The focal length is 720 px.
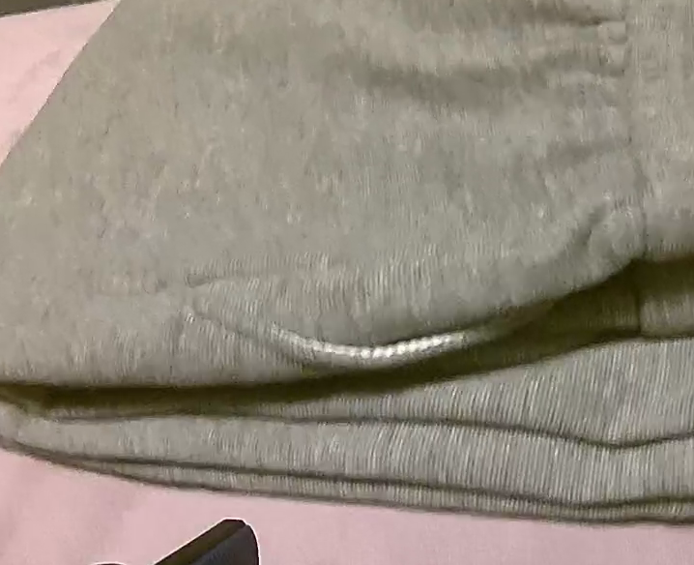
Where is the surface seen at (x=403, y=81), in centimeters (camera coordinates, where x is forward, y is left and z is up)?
(27.7, -2.0, 7.9)

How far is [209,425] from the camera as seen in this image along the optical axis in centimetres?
21.4

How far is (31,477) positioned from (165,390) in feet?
0.237

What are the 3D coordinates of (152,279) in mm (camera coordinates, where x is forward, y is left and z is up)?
(221, 61, 2)

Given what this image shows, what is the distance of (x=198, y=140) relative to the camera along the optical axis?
28.9 cm

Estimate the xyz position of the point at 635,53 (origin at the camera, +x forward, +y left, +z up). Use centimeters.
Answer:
(22.8, -9.7, 8.2)

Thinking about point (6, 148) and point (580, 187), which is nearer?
point (580, 187)

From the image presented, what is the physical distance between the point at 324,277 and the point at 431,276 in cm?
3.1

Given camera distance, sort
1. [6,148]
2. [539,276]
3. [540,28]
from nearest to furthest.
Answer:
[539,276] < [540,28] < [6,148]

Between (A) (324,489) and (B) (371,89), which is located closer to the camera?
(A) (324,489)

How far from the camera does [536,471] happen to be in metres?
0.184

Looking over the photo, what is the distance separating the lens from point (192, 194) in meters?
0.263

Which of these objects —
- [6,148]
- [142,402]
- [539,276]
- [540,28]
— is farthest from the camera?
[6,148]

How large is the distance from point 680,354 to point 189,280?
0.483ft

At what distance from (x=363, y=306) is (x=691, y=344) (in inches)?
3.80

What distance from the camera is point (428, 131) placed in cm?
24.6

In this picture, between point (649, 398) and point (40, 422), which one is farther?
point (40, 422)

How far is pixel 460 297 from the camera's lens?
180mm

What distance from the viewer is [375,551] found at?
0.195 m

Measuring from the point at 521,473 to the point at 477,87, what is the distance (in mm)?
147

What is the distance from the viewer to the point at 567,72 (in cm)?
24.6

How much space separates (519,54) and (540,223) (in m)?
0.082

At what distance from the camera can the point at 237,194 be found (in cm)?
26.3
